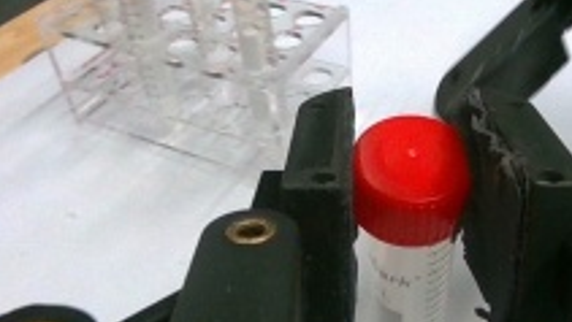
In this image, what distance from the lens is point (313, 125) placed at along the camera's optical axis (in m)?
0.088

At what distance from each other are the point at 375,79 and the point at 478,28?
0.325ft

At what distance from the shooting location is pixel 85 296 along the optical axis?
11.28 inches

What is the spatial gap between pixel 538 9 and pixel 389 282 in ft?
0.313

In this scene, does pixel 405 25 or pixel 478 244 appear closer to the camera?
pixel 478 244

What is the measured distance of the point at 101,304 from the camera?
0.282 metres

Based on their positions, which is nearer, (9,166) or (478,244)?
(478,244)

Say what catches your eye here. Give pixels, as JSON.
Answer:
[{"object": "clear graduated tube", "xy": [405, 304]}]

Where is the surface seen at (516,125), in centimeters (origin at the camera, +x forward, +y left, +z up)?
(8.0, -3.3, 0.5)

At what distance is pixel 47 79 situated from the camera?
422 mm

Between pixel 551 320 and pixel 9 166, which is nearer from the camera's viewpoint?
pixel 551 320

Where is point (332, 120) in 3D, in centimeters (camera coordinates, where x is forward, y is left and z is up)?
(8.9, -0.7, 0.6)

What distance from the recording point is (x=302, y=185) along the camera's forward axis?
2.95 inches

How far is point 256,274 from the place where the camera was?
2.54 inches

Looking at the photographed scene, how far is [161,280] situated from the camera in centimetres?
28.8

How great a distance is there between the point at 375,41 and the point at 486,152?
0.350m

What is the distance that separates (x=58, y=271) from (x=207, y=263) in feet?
0.837

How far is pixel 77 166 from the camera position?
1.158 ft
